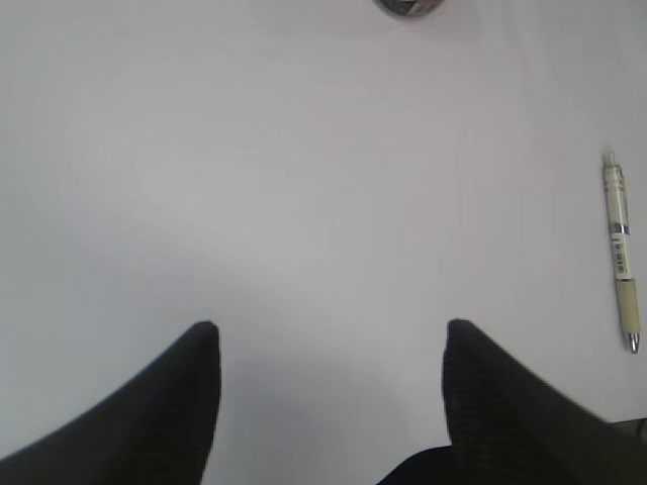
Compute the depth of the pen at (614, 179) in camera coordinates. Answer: about 14.0 inches
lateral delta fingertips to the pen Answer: right: 7.9 inches
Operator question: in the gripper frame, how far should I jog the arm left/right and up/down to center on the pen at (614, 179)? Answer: right: 7.9 inches and down: 0.9 inches
